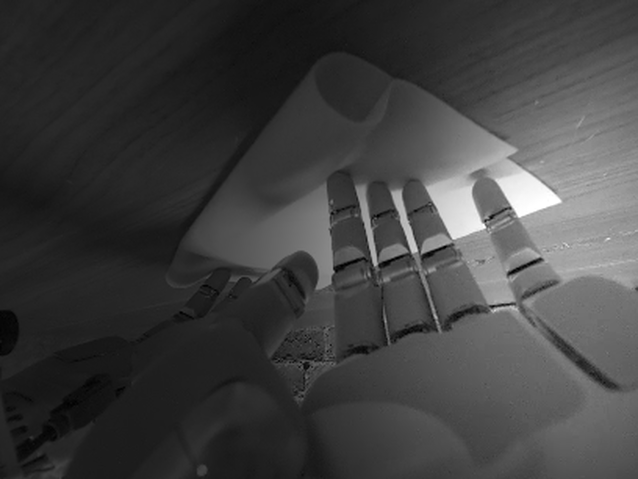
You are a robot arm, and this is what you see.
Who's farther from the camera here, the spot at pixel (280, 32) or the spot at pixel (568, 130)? the spot at pixel (568, 130)
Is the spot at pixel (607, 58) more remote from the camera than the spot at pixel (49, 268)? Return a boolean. false
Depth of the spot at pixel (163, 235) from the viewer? approximately 0.233 meters
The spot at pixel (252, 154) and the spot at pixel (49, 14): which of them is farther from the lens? the spot at pixel (252, 154)
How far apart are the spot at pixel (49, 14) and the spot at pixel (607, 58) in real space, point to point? approximately 0.160 meters
